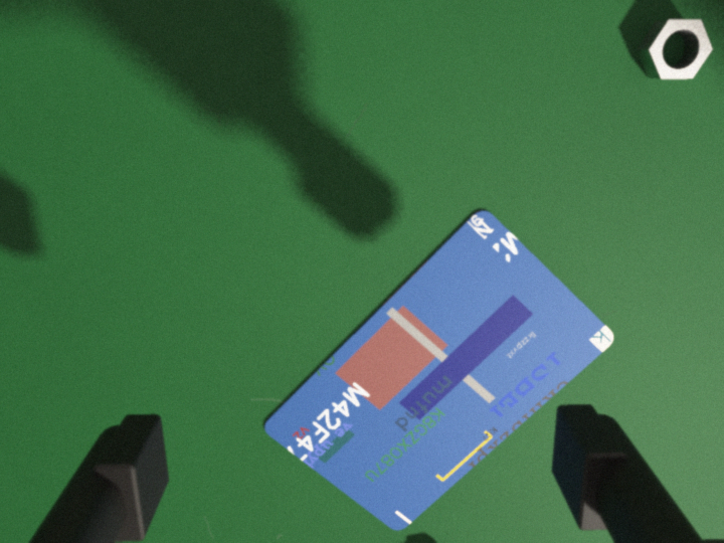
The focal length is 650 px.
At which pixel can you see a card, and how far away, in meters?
[440, 373], 0.179 meters

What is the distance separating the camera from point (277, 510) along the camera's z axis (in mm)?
192

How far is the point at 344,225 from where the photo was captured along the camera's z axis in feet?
0.544

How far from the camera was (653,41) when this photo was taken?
0.490 ft

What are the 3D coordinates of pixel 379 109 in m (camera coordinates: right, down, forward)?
(0.004, -0.039, 0.157)

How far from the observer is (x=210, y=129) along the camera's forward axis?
0.515 feet

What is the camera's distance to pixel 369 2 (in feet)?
0.492

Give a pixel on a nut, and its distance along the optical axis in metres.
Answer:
[691, 53], 0.153 metres

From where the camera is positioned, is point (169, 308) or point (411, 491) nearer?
point (169, 308)

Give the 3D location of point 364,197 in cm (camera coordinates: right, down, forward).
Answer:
(0.1, -1.9, 16.4)

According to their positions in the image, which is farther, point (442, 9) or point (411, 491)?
point (411, 491)

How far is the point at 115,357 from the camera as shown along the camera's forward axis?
174mm

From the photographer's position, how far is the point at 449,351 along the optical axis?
0.582 ft

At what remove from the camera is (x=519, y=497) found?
19.4 cm

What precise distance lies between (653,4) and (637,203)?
0.047m

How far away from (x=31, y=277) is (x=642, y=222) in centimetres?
15.7

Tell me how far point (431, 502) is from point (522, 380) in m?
0.046

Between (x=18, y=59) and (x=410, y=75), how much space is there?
9.1cm
